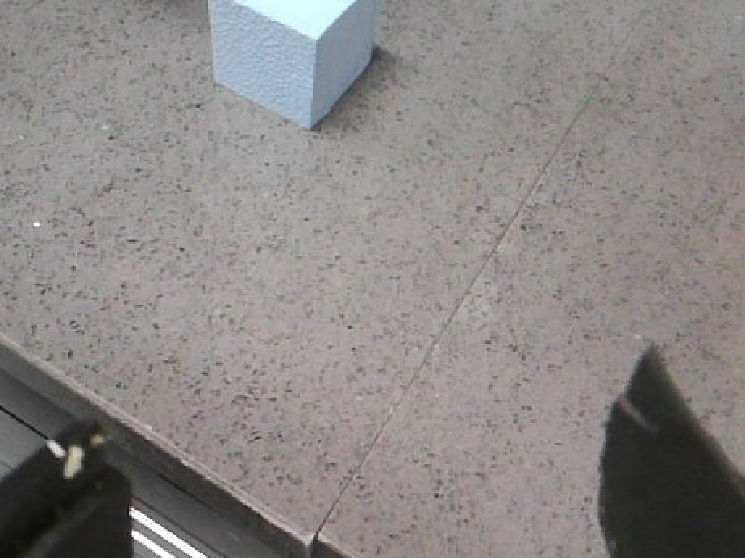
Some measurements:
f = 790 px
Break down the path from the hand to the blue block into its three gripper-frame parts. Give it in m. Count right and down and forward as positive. [-0.028, -0.048, 0.279]
